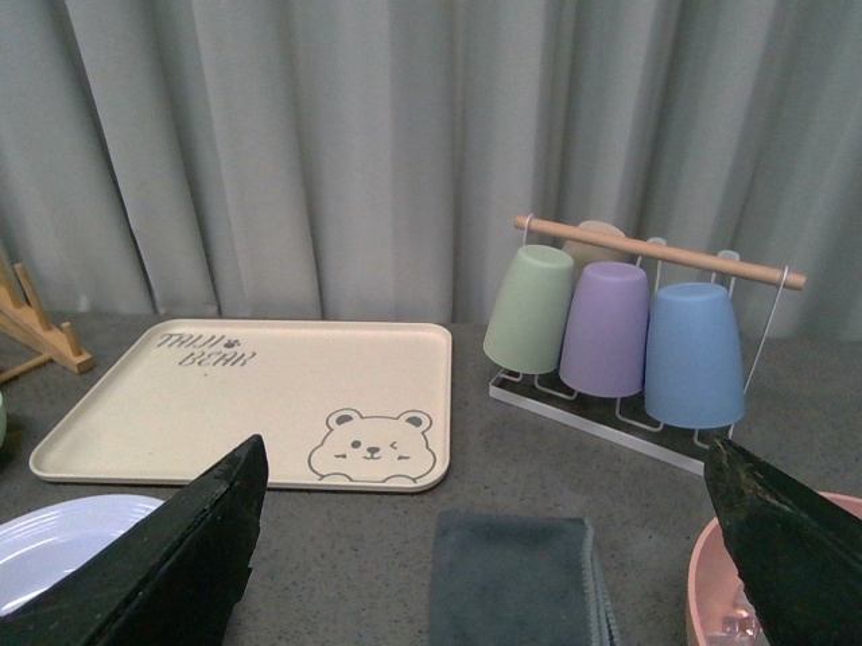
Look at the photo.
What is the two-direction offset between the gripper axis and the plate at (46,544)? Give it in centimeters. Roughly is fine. The sideways and vertical offset from the gripper's axis to the plate at (46,544) is 29 cm to the left and 26 cm down.
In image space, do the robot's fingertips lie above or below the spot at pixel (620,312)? In the picture, the robot's fingertips are below the spot at pixel (620,312).
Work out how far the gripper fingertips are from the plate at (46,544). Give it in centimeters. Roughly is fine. The plate at (46,544) is 42 cm away.
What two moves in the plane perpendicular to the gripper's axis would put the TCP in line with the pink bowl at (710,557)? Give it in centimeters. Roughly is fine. It's 16 cm to the right and 20 cm down in the gripper's frame.
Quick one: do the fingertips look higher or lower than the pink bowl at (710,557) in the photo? In the photo, the fingertips appear higher than the pink bowl at (710,557).
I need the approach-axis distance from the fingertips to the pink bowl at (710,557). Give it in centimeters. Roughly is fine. Around 13 cm to go.
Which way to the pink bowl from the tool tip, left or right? The answer is right.
